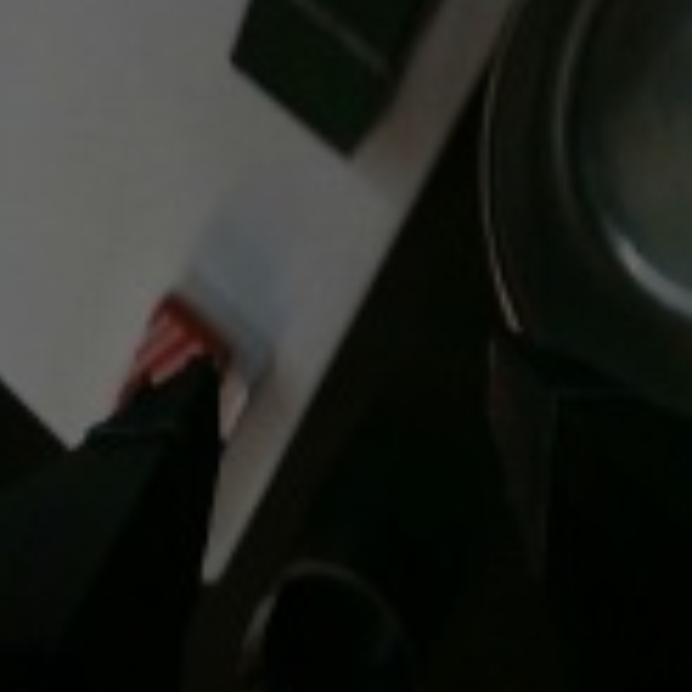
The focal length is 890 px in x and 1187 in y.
Between the surface at [475, 666] and the surface at [53, 25], how far is it? Round it. Tell me briefly.
Close to 21cm.
Compute the depth of the surface at [475, 666] in camera coordinates. Round it. Answer in a sentence.
I'd estimate 30cm.
Estimate how far the surface at [391, 188] lies from the surface at [565, 171] in the physical scene. Round it. Tell me briefly.
Around 5cm.
Range to the surface at [53, 25]? Round it. Tell me briefly.
Maybe 28cm.
Where along the depth axis is the surface at [565, 171], counting from the camera? Round it. Answer in a sentence.
The camera is 23cm from the surface at [565, 171].
